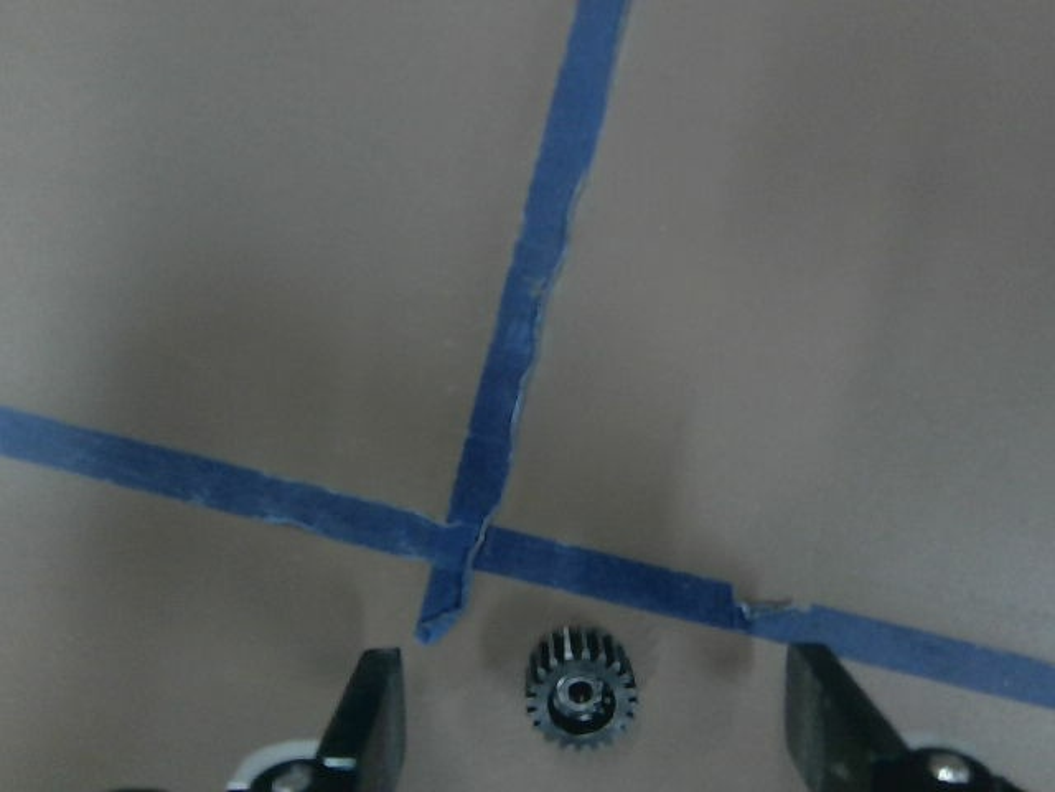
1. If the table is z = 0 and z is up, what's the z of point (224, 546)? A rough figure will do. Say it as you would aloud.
Zero centimetres.
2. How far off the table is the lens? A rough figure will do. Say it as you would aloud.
Fifteen centimetres.
